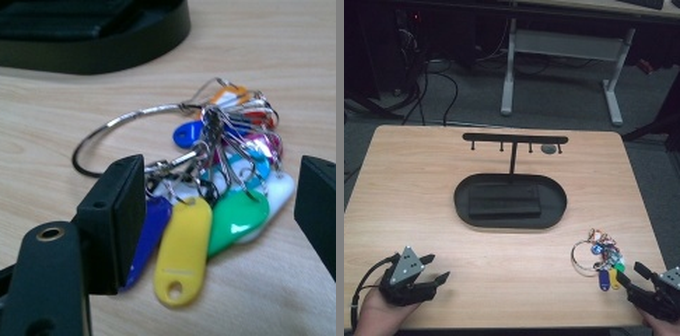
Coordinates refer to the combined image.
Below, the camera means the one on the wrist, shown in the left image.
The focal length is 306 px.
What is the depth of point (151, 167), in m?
0.15
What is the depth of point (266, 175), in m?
0.15
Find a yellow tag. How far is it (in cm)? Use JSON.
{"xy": [181, 247], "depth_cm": 12.7}
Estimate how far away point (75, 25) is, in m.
0.30
